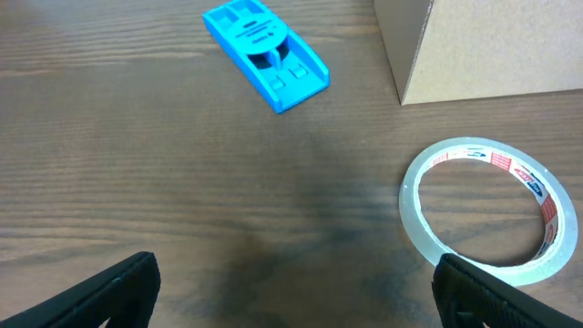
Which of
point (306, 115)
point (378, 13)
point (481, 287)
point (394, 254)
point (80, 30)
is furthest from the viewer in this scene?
point (80, 30)

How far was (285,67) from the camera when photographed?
25.0 centimetres

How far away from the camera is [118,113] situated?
257 millimetres

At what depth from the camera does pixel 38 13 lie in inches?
14.04

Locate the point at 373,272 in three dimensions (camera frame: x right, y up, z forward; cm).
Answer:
(4.6, -6.3, 17.1)

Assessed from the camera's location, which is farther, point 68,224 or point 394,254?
point 68,224

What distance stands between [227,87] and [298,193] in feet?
0.400

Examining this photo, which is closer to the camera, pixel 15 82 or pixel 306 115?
pixel 306 115

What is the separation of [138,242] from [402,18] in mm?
237

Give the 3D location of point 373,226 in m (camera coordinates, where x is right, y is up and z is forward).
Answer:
(0.049, -0.039, 0.185)

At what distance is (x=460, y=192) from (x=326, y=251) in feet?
0.311

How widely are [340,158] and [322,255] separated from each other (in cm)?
6.9

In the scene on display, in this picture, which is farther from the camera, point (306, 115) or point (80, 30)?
point (80, 30)

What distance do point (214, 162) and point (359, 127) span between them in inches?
4.41

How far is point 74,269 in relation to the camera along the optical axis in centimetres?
19.0

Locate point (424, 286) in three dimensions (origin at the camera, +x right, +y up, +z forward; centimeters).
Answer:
(7.3, -6.8, 16.5)

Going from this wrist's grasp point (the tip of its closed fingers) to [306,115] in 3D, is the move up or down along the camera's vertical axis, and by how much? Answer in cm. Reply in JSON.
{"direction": "up", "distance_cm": 7.3}

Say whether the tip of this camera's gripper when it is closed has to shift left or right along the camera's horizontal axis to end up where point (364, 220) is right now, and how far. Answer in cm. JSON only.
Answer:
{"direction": "right", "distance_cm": 4.6}

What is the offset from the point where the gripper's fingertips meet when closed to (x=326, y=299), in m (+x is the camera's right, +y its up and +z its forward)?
(0.019, -0.043, 0.072)

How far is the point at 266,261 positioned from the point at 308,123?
4.22 inches

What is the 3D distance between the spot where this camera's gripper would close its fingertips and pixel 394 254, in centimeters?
10.2

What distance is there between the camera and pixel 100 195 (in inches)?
8.53

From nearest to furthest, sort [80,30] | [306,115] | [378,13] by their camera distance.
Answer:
[306,115] → [378,13] → [80,30]

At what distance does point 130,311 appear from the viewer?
0.278 ft

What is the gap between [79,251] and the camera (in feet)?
0.645

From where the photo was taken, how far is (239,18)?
266mm

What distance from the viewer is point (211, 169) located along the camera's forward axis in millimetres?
218
